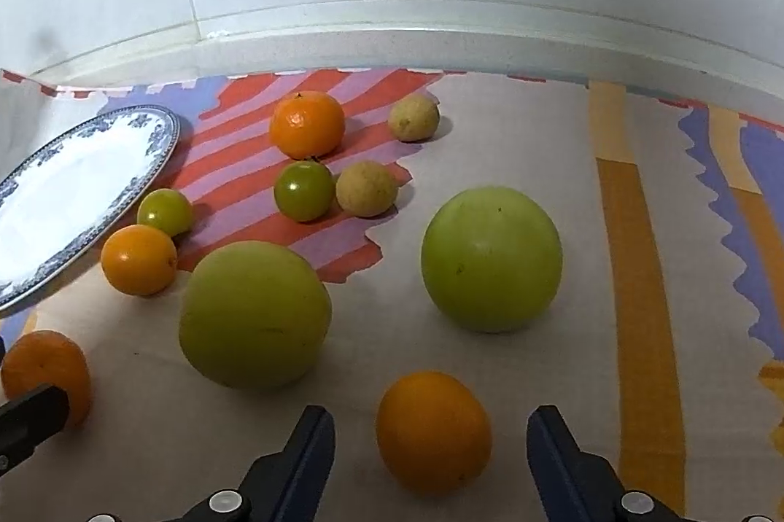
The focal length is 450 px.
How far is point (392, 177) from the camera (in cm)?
19.6
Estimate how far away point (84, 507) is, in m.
0.115
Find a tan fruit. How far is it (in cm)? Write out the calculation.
Position in the image: (365, 189)
Edges: (351, 164), (380, 215)
Size in pixels = √((380 - 351)² + (215 - 164)²) = 59 px
True size ≈ 2.7 cm
Distance = focal length · true size / size in pixels = 450 · 2.7 / 59 = 20.6 cm
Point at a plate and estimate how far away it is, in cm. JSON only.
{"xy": [77, 186], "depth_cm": 24.3}
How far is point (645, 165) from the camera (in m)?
0.230
